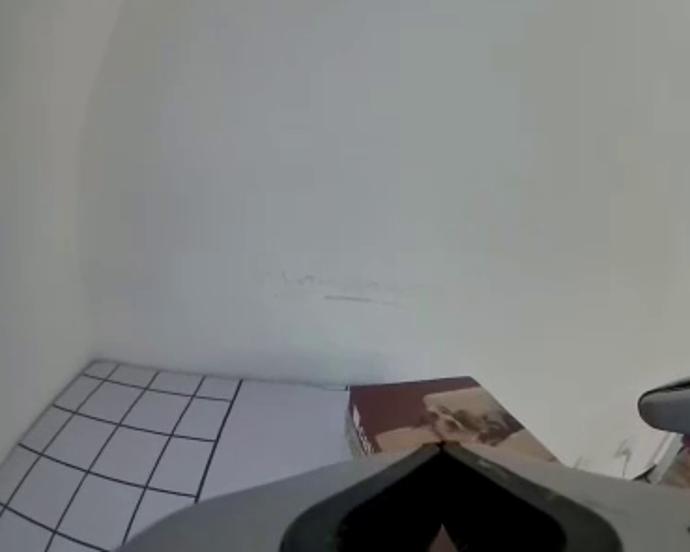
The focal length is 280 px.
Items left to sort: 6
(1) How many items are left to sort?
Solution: There are 6 items left to sort.
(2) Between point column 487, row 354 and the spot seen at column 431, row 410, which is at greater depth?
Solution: point column 487, row 354
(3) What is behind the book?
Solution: A pale wall
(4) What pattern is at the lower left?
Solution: A grid of dark lines
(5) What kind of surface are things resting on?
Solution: They are resting on a white surface against a plain pale wall.
